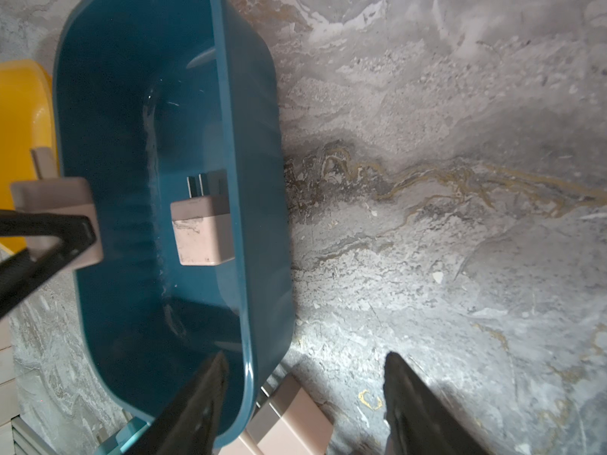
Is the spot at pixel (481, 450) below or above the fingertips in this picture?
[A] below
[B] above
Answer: [A]
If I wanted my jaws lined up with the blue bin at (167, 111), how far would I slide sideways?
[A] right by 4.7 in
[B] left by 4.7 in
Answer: [B]
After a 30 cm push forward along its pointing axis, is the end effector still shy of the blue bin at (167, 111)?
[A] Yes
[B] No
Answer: [B]
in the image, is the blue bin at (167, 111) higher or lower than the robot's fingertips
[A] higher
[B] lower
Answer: [A]
